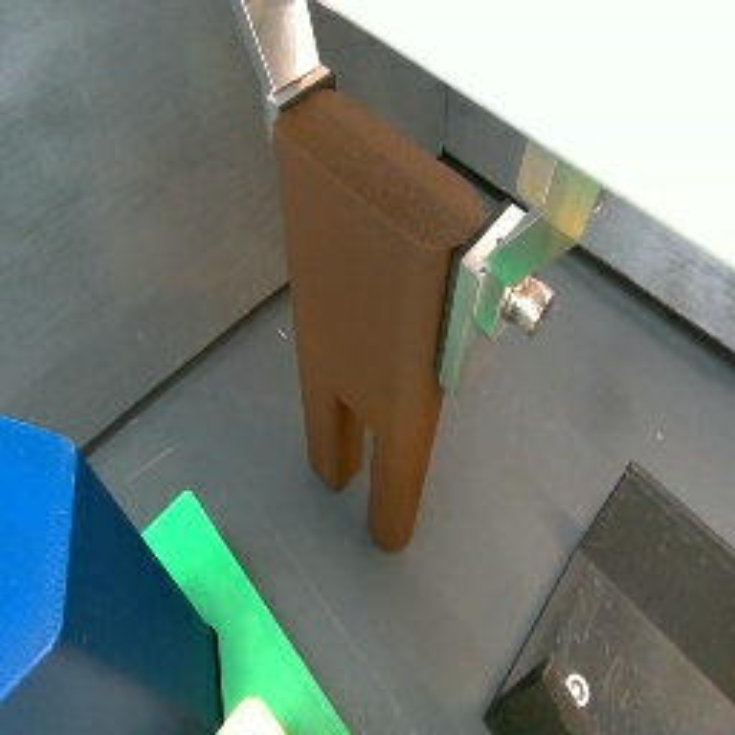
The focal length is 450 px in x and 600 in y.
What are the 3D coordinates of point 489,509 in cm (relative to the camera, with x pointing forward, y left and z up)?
(23.5, -6.9, -5.6)

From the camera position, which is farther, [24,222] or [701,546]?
[24,222]

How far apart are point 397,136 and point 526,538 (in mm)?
171

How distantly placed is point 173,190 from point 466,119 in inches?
9.04

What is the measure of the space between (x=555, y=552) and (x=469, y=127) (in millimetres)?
252

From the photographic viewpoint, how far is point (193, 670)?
126 mm

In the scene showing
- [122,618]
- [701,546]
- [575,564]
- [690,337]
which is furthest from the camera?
[690,337]

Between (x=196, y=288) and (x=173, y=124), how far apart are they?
7.2cm

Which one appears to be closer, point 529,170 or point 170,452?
point 529,170

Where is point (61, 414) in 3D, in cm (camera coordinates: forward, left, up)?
(23.4, 15.7, -1.9)

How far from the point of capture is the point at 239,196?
28.0 cm

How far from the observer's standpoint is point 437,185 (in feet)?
0.373

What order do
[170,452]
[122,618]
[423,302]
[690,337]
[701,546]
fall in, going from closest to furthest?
[122,618] < [423,302] < [701,546] < [170,452] < [690,337]

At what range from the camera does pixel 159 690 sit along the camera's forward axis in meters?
0.099

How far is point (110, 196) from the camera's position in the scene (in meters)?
0.243

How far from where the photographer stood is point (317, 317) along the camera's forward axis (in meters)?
0.158

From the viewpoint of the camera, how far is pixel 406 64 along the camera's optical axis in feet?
1.124

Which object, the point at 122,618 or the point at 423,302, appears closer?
the point at 122,618

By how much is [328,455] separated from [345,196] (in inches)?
4.75

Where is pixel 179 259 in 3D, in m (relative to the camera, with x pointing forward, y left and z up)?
(0.263, 0.106, 0.048)

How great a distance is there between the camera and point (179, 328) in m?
0.264

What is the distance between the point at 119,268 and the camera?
0.247m

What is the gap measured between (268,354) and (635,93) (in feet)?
0.790
